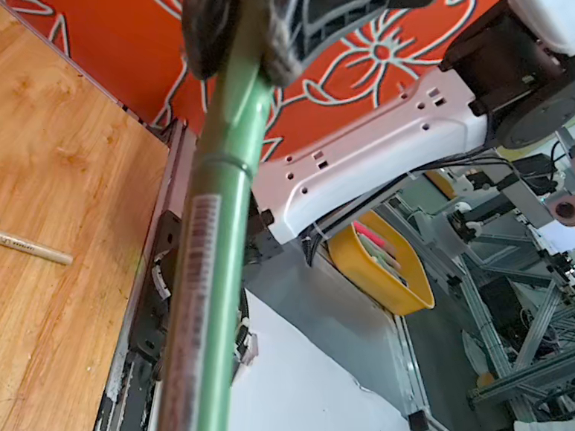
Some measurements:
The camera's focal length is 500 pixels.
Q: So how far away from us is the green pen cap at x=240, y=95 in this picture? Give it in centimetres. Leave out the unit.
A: 9.4
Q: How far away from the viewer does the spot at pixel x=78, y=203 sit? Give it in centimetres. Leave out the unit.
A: 49.3
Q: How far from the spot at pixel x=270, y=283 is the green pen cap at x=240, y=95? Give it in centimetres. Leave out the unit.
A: 63.8
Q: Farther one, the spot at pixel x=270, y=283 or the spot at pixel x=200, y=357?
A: spot at pixel x=270, y=283
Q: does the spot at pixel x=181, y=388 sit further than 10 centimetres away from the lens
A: no
